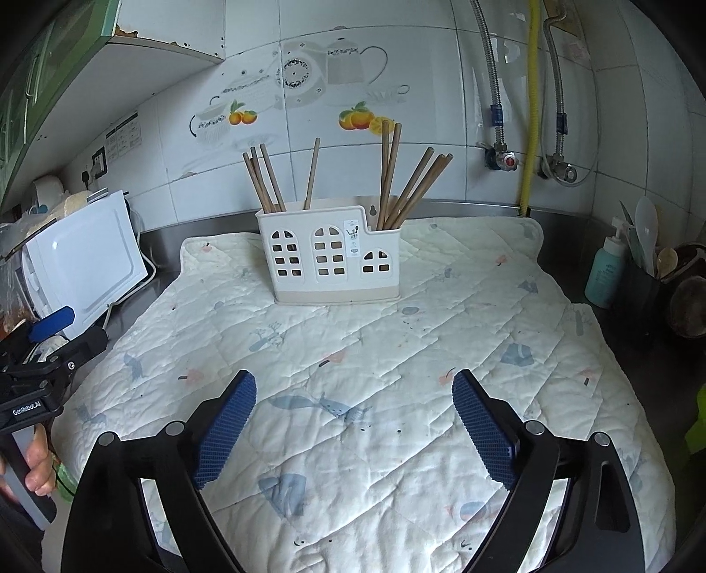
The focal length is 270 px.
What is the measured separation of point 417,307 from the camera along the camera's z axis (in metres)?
0.373

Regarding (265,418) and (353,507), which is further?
(265,418)

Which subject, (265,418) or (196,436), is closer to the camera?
(196,436)

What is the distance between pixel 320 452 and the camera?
205 mm

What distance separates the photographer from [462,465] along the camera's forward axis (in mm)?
177

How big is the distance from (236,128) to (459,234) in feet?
1.597

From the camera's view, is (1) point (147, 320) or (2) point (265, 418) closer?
(2) point (265, 418)

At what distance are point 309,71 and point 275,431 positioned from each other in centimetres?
55.8

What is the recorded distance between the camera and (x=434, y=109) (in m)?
0.379

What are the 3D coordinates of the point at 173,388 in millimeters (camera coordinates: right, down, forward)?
(-215, 107, 264)

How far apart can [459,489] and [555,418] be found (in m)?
0.122

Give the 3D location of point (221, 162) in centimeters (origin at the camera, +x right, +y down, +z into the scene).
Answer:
(-27.6, -29.1, 47.4)

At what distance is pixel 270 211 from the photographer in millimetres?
369

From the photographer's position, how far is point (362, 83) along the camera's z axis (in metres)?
0.369

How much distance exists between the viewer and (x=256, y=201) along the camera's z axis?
518 mm

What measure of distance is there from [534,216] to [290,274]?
464 millimetres

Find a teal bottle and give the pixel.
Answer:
(607, 273)

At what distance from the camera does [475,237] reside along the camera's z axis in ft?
1.518
